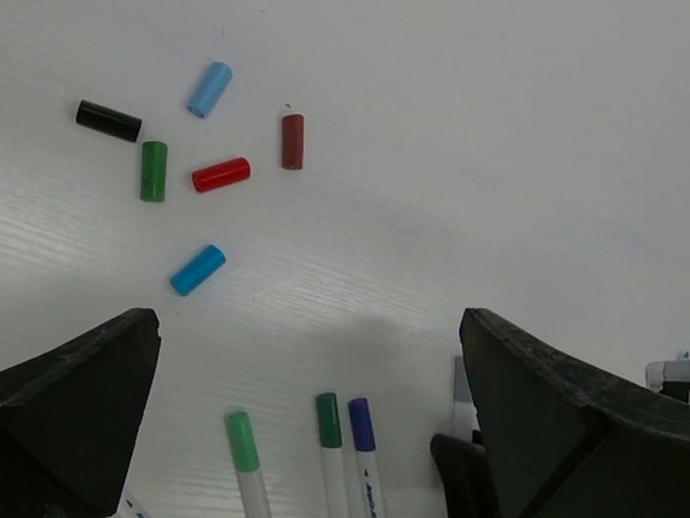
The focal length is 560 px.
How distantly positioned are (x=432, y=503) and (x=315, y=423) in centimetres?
10.3

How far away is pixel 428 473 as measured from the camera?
0.363 meters

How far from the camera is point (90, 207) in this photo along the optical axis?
275 millimetres

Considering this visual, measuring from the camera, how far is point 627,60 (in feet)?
1.531

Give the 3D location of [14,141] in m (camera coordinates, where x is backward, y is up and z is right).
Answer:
(-0.261, 0.056, -0.158)

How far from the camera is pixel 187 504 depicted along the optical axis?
0.959 ft

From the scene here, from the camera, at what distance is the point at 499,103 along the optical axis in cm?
40.1

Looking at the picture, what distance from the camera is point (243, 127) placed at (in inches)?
12.34

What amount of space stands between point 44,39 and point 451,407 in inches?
12.52

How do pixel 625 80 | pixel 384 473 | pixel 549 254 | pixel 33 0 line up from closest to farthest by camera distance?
pixel 33 0, pixel 384 473, pixel 549 254, pixel 625 80

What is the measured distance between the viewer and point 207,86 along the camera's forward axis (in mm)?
298

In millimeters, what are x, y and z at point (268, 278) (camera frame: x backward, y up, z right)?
(-317, -11, -43)

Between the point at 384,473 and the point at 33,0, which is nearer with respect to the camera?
the point at 33,0

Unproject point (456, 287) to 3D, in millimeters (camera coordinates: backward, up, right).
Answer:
(-378, -19, 75)

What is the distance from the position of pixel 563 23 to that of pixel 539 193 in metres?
0.138

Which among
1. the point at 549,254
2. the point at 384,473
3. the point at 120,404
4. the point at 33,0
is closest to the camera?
the point at 120,404

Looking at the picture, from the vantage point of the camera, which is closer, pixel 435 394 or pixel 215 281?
pixel 215 281

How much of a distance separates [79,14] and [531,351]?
0.909 feet

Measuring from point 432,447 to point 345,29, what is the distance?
0.269 metres

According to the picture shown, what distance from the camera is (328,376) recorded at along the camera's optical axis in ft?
1.090

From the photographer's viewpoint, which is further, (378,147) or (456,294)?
(456,294)

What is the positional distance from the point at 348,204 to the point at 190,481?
0.591 feet

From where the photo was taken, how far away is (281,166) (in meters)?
0.323
